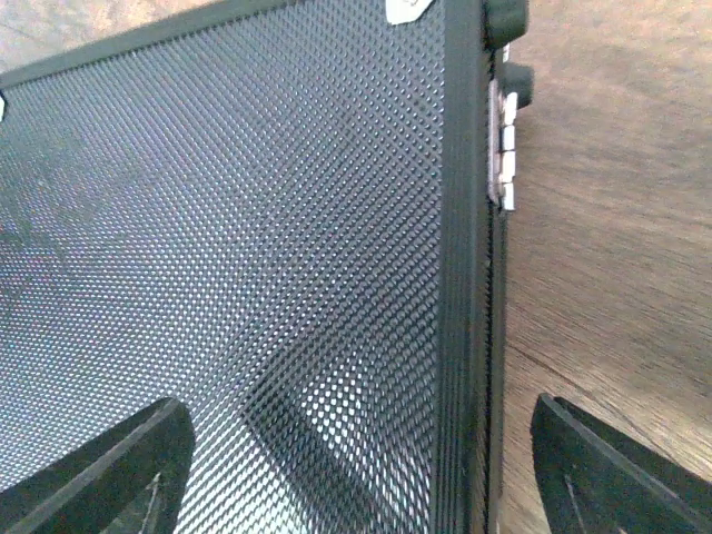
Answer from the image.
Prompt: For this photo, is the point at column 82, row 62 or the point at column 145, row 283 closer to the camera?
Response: point at column 145, row 283

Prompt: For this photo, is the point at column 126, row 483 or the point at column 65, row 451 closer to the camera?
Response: point at column 126, row 483

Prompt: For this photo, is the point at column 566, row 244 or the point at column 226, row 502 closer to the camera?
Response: point at column 226, row 502

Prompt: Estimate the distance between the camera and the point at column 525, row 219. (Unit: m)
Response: 0.140

